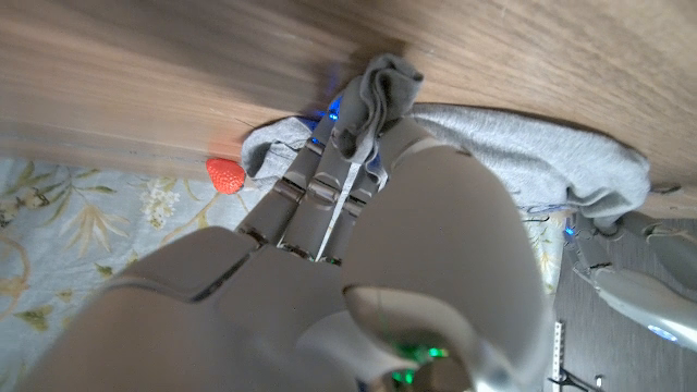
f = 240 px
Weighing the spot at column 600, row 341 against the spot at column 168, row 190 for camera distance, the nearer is the spot at column 168, row 190.
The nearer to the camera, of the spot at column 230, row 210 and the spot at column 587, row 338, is the spot at column 230, row 210.
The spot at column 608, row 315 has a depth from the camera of one hundred fifty-seven centimetres.
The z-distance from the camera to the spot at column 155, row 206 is fifty-four centimetres.
